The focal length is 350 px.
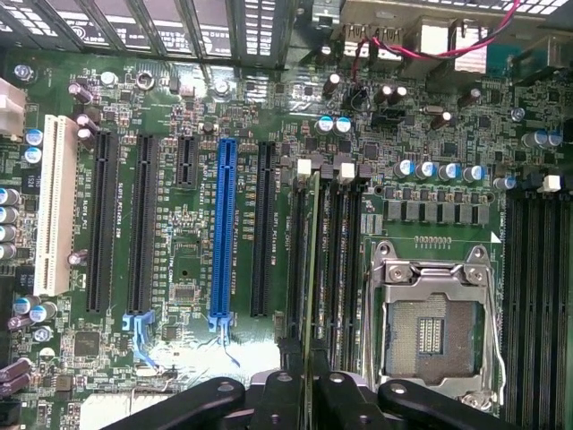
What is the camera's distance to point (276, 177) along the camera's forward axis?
190 mm

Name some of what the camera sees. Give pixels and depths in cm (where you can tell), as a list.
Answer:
- silver socket [431, 331]: 19.4 cm
- ram [312, 269]

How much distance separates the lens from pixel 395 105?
0.198 meters

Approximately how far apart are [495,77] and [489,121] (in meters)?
0.027

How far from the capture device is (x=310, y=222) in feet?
0.609

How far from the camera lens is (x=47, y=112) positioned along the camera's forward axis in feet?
0.587

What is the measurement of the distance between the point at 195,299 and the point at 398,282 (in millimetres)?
109

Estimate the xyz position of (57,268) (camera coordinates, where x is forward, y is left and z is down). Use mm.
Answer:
(167, 109, 23)

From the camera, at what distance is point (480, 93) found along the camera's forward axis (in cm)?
19.0

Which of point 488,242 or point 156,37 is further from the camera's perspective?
point 488,242

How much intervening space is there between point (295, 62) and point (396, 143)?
7.2 cm

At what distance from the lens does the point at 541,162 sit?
205mm

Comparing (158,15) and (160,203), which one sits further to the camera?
(160,203)

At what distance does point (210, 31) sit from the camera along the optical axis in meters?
0.160

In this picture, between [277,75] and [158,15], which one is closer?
[158,15]

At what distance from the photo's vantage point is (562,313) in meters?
0.202

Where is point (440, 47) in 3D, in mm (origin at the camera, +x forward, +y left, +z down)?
(171, -76, -84)

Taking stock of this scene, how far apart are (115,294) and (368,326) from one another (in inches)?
5.27
